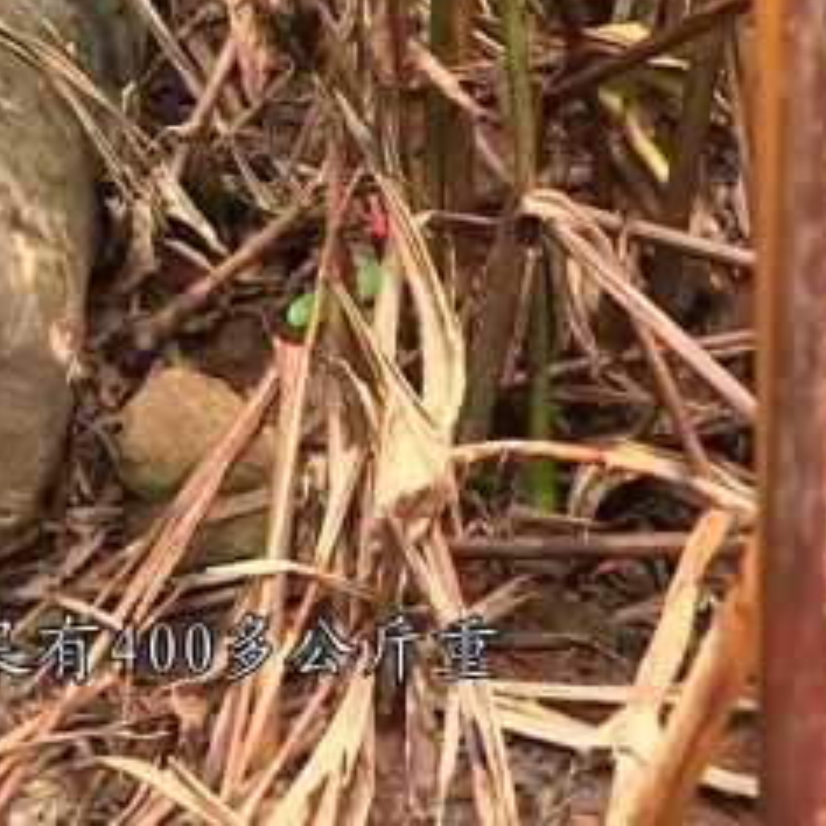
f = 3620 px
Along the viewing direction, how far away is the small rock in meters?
3.71 m
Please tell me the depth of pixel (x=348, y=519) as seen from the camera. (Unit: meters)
3.27 m
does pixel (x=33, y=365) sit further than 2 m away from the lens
yes
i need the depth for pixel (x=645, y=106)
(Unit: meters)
3.68 m
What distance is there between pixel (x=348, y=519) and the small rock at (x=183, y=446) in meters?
0.46 m
